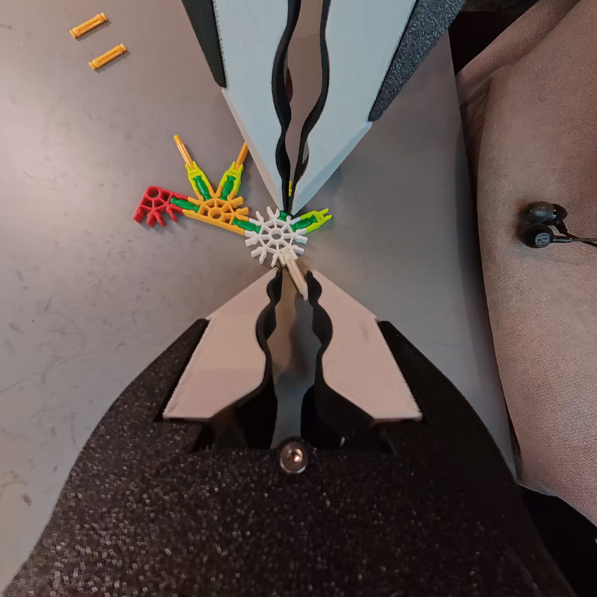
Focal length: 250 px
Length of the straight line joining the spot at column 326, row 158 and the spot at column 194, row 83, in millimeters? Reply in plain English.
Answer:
Looks like 128 millimeters.
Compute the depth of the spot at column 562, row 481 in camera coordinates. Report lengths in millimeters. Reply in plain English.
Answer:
Looks like 125 millimeters.
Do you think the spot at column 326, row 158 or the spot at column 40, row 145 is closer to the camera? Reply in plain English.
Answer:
The spot at column 326, row 158.
